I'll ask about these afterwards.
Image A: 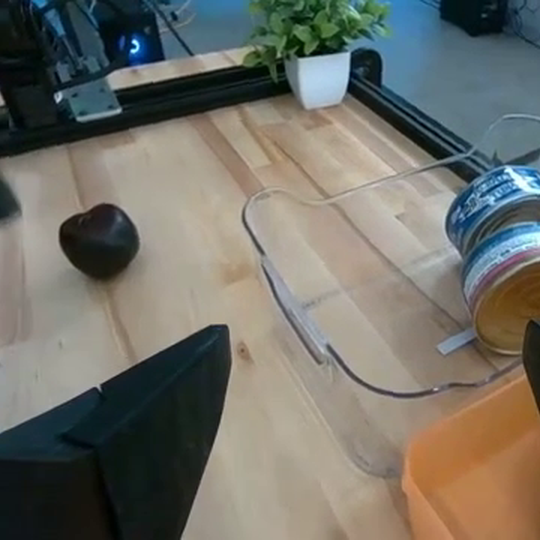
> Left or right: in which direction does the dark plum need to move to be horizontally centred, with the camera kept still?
Right
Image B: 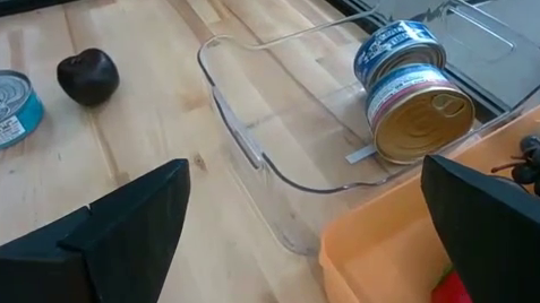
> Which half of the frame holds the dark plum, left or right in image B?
Left
